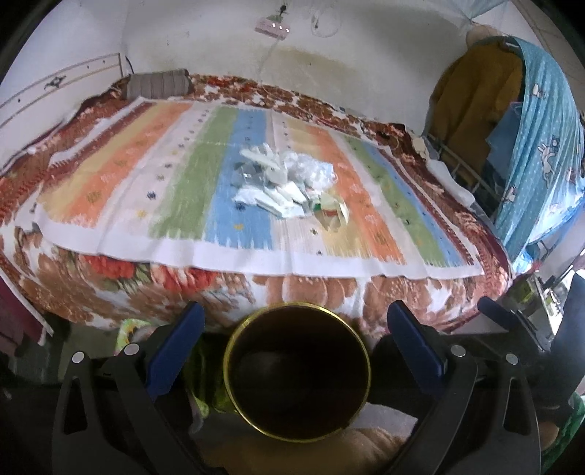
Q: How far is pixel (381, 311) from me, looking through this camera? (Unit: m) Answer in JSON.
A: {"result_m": 0.443}
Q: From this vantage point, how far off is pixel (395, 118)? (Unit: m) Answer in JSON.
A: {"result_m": 1.275}
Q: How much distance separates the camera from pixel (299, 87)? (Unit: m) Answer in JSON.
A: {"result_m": 1.122}
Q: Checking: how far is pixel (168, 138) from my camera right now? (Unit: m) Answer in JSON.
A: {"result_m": 0.541}
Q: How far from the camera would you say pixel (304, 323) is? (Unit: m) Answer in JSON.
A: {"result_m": 0.427}
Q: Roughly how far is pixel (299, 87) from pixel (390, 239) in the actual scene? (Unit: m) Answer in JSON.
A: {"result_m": 1.121}
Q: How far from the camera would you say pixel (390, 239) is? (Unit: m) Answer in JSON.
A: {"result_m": 0.531}
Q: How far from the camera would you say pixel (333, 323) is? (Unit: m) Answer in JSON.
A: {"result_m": 0.398}
